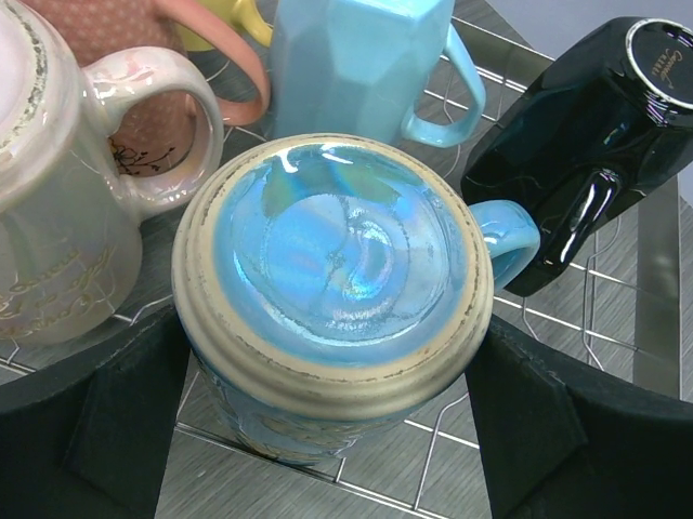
After exchanging the positions of the light blue mug near 337,276 and the pink-beige mug near 104,26, would the camera see the pink-beige mug near 104,26 as the nearer of the two?
=> Yes
If you flipped this picture across its vertical axis, on which side of the beige mug near 9,210 would the light blue mug near 337,276 be: left or right?
=> Left
After mirroring the image left-to-right, would the light blue mug near 337,276 sit to the right or left of the beige mug near 9,210?
=> Left
Which would a tape measure from the camera show a bigger reading for, the light blue mug near 337,276 or the pink-beige mug near 104,26?
=> The pink-beige mug
Which side of the image centre is crowded by the pink-beige mug near 104,26, right or left?
=> Left
